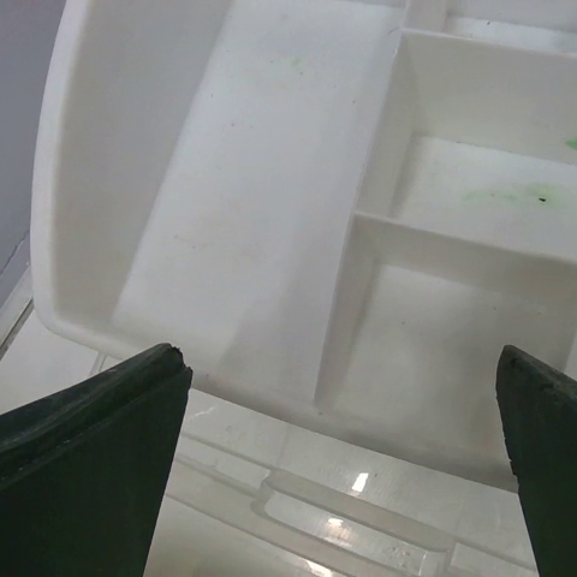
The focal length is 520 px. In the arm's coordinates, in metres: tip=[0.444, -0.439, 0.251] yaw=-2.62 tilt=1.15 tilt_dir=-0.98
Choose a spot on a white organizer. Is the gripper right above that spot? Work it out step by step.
White organizer: at (244, 180)
Where the gripper would land: (345, 361)
Error right in the picture ≈ -0.040 m
Error up in the picture ≈ 0.068 m
Picture right, in the arm's axes = (cos(yaw), sin(yaw)) = (cos(-2.62), sin(-2.62)) = (-0.867, -0.498)
Picture up, in the arm's axes = (-sin(yaw), cos(yaw)) = (0.498, -0.867)
Move = error right × picture right + error up × picture up = -0.040 × (-0.867, -0.498) + 0.068 × (0.498, -0.867) = (0.069, -0.039) m
New position = tip + move = (0.444, -0.439) + (0.069, -0.039) = (0.513, -0.478) m
Distance to move = √(0.069² + (-0.039)²) = 0.079 m
Lined up (within 0.02 m)? 0.079 ≥ 0.02, so no
